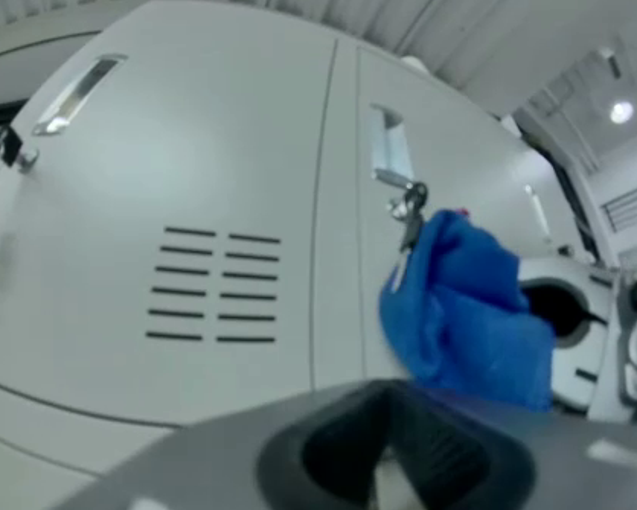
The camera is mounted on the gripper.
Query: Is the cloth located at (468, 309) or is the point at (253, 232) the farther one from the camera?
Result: the point at (253, 232)
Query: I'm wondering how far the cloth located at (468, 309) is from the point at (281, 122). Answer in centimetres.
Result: 18.6 centimetres
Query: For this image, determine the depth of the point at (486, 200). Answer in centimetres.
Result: 21.8 centimetres
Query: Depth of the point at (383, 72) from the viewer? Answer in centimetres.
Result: 25.4 centimetres
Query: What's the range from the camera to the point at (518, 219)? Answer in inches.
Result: 9.1 inches
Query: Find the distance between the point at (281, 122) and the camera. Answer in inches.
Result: 6.9 inches
